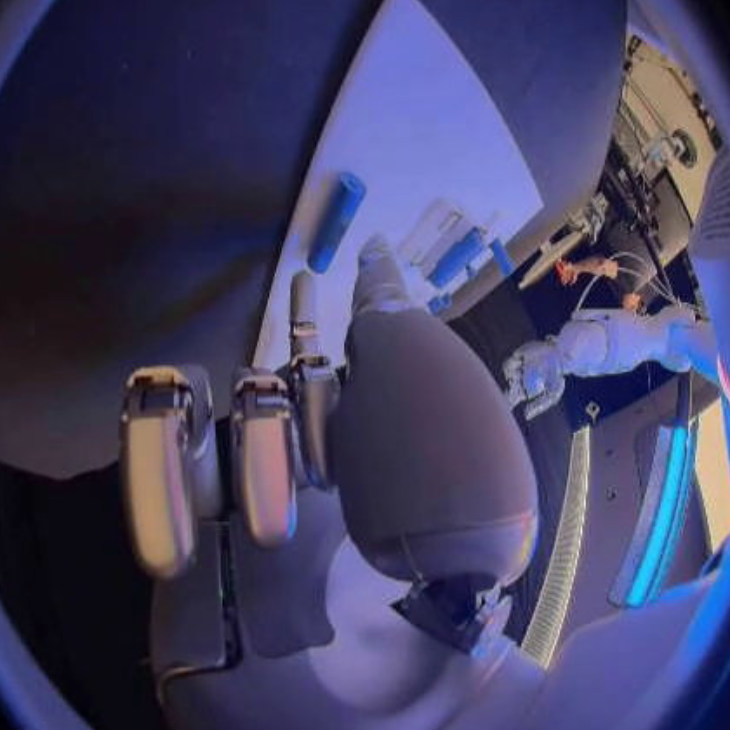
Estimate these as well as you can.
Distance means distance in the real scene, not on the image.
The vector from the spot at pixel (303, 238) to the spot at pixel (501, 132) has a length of 6.1 in.
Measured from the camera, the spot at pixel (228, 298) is 5.2 in away.
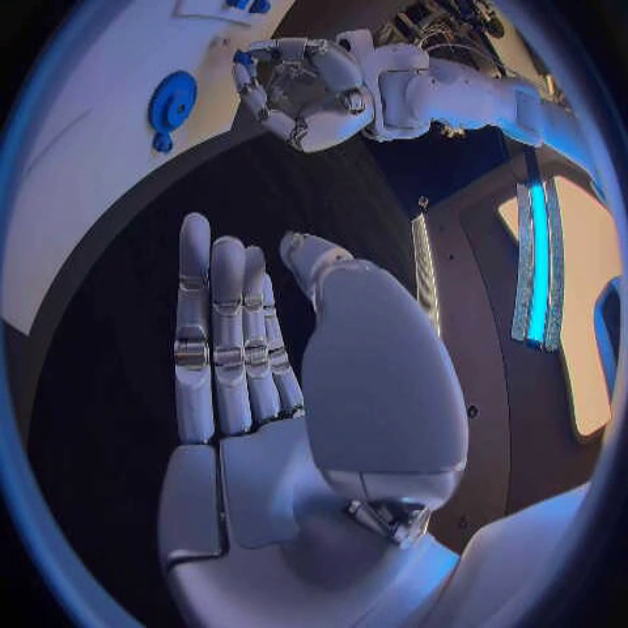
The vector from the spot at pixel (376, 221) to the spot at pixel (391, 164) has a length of 47.7 in.
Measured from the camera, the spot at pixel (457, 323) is 52.8 in away.
